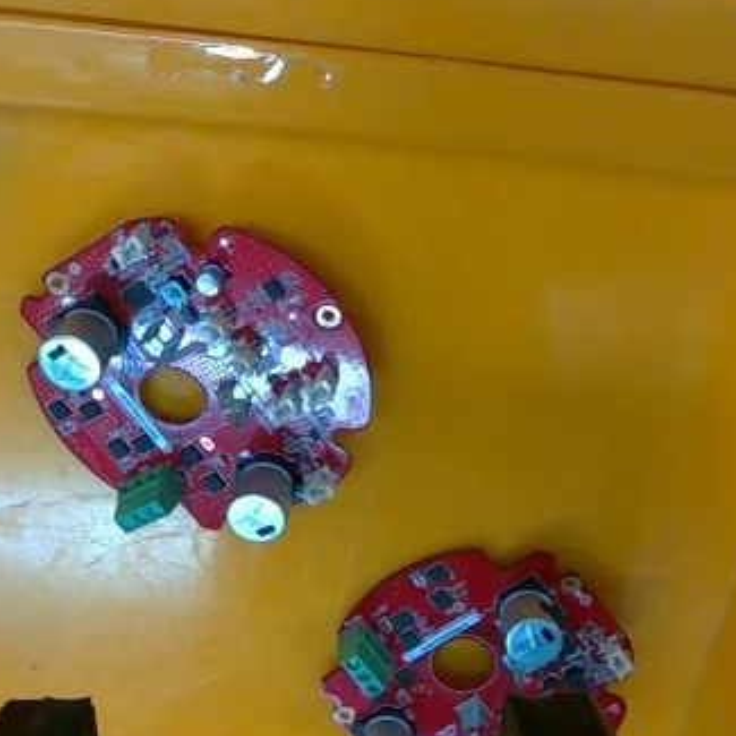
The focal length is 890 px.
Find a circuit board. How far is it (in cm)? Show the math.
Pixel: (415, 614)
Opposite edges: (354, 735), (595, 600)
Span in the image = sqrt((595 - 354)**2 + (735 - 600)**2) = 276 px
Real span ~ 8.8 cm
Distance = focal length * real span / span in the image = 890 * 8.8 / 276 = 28.4 cm
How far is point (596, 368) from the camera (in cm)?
24.1
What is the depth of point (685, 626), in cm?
27.5
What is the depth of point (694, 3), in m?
0.145
